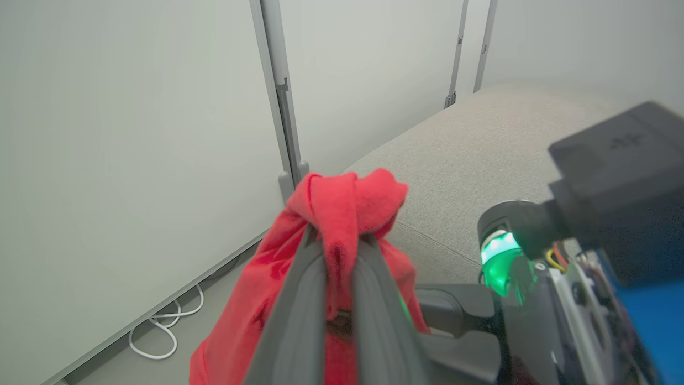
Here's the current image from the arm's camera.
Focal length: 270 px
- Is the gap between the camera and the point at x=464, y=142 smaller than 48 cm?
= no
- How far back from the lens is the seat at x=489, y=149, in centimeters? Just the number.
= 57.9
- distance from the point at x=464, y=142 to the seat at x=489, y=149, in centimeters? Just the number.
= 5.6
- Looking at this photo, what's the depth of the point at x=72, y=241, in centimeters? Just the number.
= 49.1
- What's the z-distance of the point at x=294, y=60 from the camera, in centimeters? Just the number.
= 71.0
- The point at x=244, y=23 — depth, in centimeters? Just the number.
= 58.4
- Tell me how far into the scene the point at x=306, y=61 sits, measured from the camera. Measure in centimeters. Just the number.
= 73.8
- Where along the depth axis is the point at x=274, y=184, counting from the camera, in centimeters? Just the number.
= 82.1
